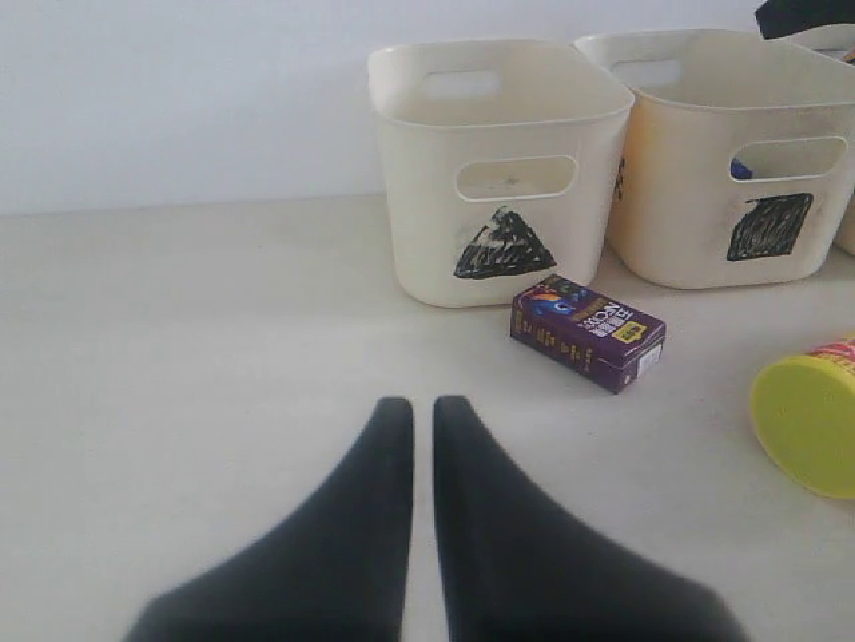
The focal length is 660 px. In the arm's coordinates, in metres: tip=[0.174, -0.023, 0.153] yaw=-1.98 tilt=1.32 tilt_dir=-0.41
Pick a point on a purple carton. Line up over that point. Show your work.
Purple carton: pixel (601, 337)
Spot straight below the gripper: below the picture
Gap right in the picture ≈ 0.105 m
Gap up in the picture ≈ 0.229 m
Picture right, in the arm's axes = (cos(yaw), sin(yaw)) = (cos(-1.98), sin(-1.98)) = (-0.398, -0.917)
Picture up, in the arm's axes = (-sin(yaw), cos(yaw)) = (0.917, -0.398)
Move = gap right · picture right + gap up · picture up = 0.105 · (-0.398, -0.917) + 0.229 · (0.917, -0.398) = (0.168, -0.187) m
Goal = tip + move = (0.174, -0.023) + (0.168, -0.187) = (0.342, -0.210) m
Length of the move = √(0.168² + (-0.187)²) = 0.251 m
Lined up before moving (within 0.02 m)? 0.251 ≥ 0.02, so no
